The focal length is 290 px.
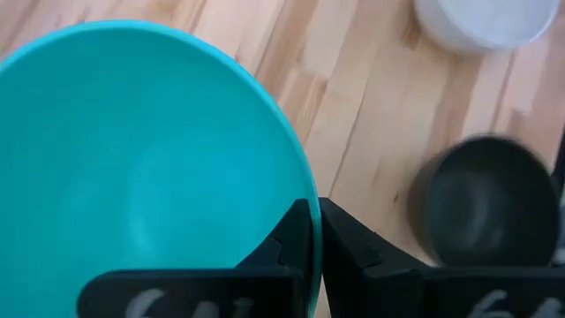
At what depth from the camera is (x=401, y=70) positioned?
0.344 m

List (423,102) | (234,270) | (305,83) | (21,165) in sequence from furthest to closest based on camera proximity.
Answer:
(423,102), (305,83), (21,165), (234,270)

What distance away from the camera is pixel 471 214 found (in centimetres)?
32.2

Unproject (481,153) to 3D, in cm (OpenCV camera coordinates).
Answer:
(20.0, -0.9, 28.9)

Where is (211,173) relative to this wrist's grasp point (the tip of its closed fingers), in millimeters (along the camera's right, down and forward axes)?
(-48, -13, 38)

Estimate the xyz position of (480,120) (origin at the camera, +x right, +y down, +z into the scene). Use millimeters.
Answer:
(246, -52, 357)

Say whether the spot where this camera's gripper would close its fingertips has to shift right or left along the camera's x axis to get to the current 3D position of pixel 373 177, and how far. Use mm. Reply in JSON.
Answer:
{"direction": "right", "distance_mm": 91}

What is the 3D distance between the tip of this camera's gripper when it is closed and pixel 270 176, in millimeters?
31

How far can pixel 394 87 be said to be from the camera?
0.340 metres

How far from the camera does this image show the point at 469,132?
13.91 inches

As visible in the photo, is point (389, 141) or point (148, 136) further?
point (389, 141)

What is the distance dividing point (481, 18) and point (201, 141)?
1.250 ft

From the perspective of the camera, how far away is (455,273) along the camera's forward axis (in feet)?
0.114

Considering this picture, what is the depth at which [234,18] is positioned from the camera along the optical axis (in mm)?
315

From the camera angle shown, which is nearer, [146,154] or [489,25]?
[146,154]

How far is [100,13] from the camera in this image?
291mm

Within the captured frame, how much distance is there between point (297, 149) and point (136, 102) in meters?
0.082

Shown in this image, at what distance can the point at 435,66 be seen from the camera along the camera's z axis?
1.157 ft

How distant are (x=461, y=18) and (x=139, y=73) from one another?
39.5 cm

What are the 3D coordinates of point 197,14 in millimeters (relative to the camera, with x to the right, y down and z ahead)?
(-95, -160, 308)

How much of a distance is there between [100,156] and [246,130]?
7.4 cm

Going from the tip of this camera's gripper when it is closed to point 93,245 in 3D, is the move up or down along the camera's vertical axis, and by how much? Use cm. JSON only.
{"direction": "down", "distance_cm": 2.3}

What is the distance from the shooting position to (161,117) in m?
0.136

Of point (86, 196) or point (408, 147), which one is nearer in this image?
point (86, 196)

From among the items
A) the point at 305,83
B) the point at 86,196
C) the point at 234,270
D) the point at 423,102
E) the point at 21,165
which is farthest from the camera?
the point at 423,102

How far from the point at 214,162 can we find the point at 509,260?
0.316 metres

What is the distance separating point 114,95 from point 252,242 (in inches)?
3.65
